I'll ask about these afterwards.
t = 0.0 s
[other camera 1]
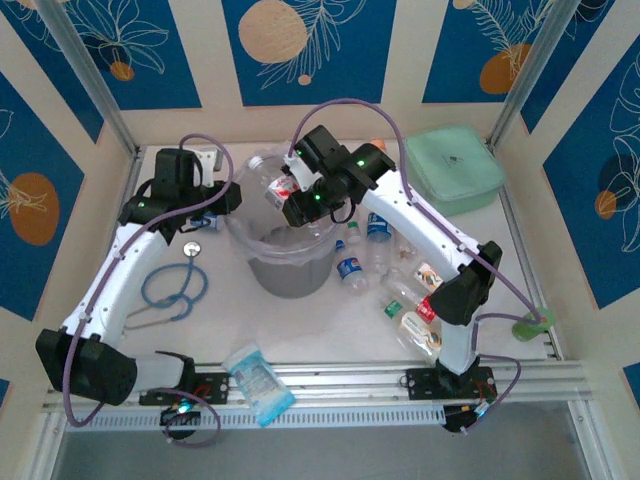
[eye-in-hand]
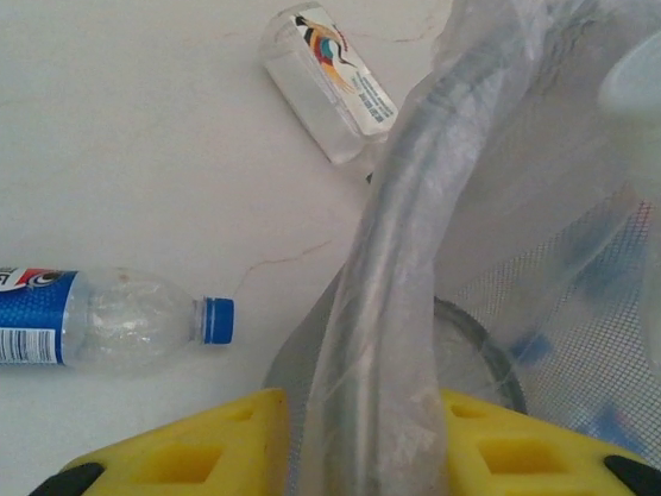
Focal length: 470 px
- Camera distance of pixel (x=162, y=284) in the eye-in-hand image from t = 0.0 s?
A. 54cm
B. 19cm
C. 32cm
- C.
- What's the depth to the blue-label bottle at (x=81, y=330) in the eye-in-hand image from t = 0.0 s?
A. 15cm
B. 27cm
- B.
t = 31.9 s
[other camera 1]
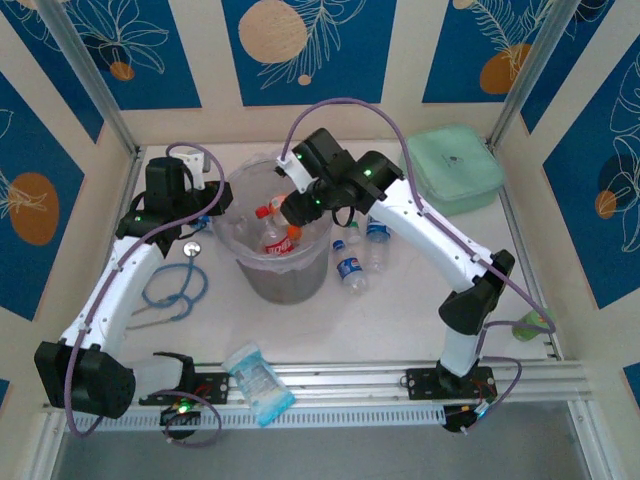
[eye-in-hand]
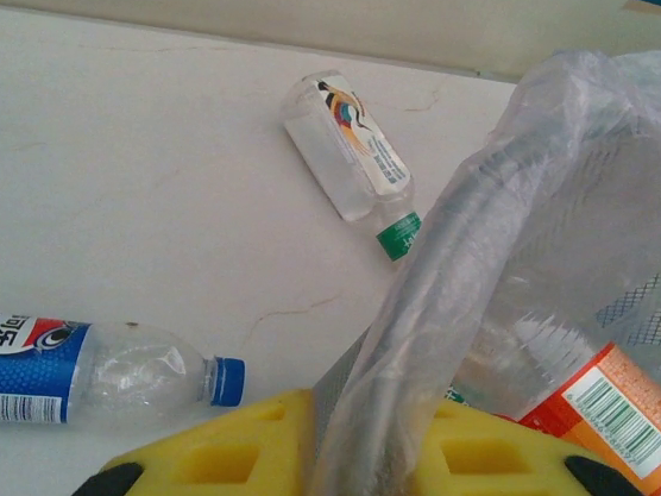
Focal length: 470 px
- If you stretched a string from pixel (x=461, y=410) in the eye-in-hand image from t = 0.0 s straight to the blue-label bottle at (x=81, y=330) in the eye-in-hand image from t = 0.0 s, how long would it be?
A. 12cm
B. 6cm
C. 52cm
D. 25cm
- D.
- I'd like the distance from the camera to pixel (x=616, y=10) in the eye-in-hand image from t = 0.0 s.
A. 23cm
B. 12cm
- B.
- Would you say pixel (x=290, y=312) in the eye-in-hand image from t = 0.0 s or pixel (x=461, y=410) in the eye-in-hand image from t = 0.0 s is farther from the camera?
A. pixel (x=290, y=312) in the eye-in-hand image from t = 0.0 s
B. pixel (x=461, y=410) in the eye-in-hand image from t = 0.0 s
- A.
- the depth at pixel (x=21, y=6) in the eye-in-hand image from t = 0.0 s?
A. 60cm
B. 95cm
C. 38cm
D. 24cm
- C.
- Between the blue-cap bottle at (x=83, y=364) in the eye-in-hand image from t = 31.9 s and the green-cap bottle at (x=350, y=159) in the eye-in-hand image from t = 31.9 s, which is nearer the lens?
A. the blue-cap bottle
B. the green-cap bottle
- A.
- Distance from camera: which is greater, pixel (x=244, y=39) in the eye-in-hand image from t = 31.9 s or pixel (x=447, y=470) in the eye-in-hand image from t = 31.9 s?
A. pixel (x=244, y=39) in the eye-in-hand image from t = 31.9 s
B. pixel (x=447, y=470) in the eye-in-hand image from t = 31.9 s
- A.
